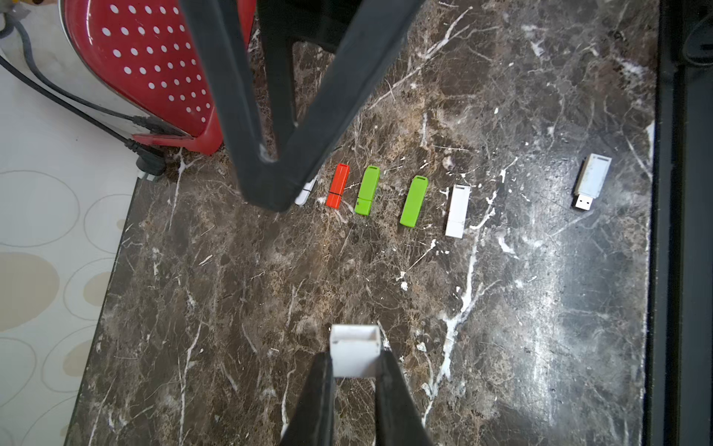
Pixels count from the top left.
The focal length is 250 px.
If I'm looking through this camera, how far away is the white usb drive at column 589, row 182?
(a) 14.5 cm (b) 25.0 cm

b

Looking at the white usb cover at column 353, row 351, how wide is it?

1.8 cm

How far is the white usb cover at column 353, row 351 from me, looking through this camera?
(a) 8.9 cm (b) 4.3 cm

a

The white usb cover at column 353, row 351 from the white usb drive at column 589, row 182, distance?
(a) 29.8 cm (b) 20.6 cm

a

